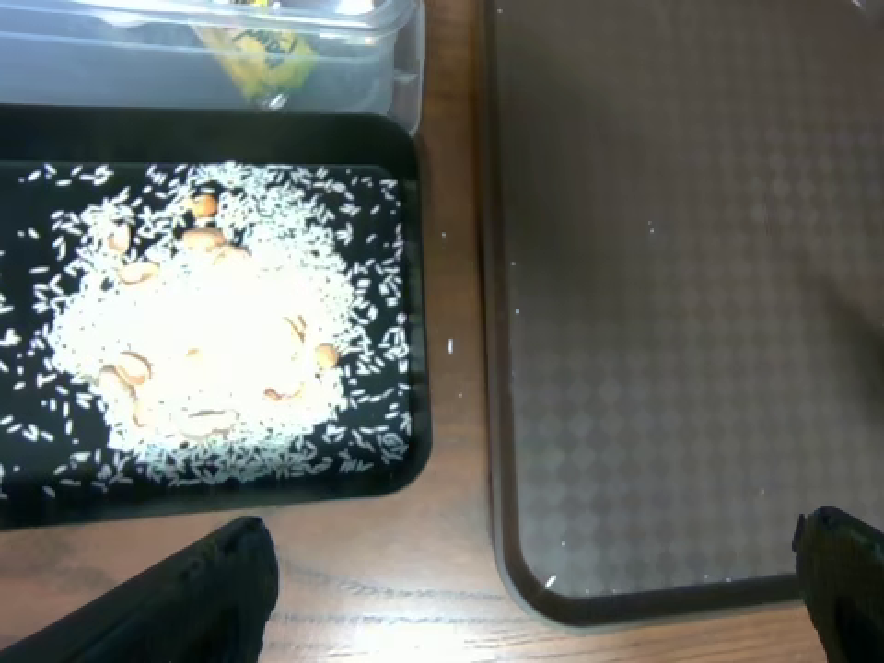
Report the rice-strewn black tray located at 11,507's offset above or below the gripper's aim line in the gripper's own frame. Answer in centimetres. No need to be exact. Go 12 cm down.
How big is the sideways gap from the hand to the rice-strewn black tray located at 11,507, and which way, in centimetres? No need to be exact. 24 cm left, approximately.
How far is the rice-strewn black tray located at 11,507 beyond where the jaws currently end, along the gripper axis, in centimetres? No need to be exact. Looks like 14 cm.
